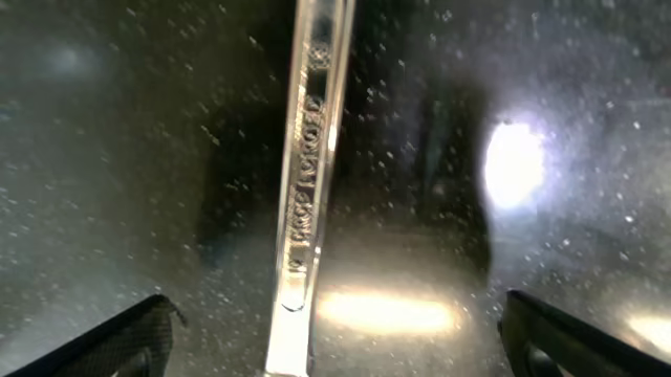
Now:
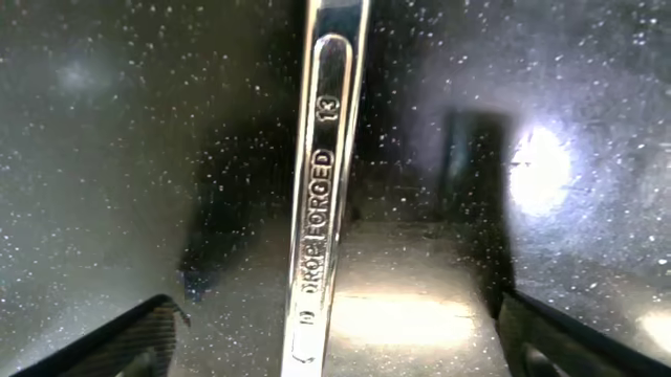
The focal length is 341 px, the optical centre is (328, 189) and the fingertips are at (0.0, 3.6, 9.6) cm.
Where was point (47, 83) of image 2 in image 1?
[42, 69]
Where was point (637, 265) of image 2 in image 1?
[607, 223]
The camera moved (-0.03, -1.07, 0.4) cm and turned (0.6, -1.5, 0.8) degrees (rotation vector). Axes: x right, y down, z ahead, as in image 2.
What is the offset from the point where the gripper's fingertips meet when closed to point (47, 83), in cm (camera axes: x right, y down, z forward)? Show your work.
In image 1: (42, 69)
Lens distortion: small
Corrected for the turn = (42, 69) rotated by (-0.6, 1.5, -0.8) degrees = (56, 79)
Parallax in x = 56 - 47 = 9 px, too small to triangulate
Estimated depth: about 7.9 cm
Right of the camera = (x - centre x) * depth / focal length = (47 - 328) * 7.9 / 341 = -6.5 cm
Down from the camera = (y - centre y) * depth / focal length = (83 - 189) * 7.9 / 341 = -2.5 cm
Offset = (right, down, depth) - fingertips = (-6.5, -2.5, 7.9) - (0.0, 3.6, 9.6) = (-6.5, -6.1, -1.7) cm
If I closed now, would that point be between the fingertips? no
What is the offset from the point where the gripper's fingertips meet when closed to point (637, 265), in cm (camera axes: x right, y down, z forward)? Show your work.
In image 1: (607, 223)
Lens distortion: small
Corrected for the turn = (607, 223) rotated by (-0.6, 1.5, -0.8) degrees = (623, 223)
Parallax in y = 223 - 265 = -42 px
Pixels from centre = 223 - 189 = 34 px
Depth = (focal length * move down - pixels from centre * move ahead) / parallax = (341 * (-1.07) - 34 * 0.4) / (-42) = (-364.87 - 13.6) / (-42) = -378.47 / (-42) = 9.0 cm
Right of the camera = (x - centre x) * depth / focal length = (637 - 328) * 9.0 / 341 = 8.2 cm
Down from the camera = (y - centre y) * depth / focal length = (265 - 189) * 9.0 / 341 = 2.0 cm
Offset = (right, down, depth) - fingertips = (8.2, 2.0, 9.0) - (0.0, 3.6, 9.6) = (8.2, -1.6, -0.6) cm
If I closed now, would that point be between the fingertips? no
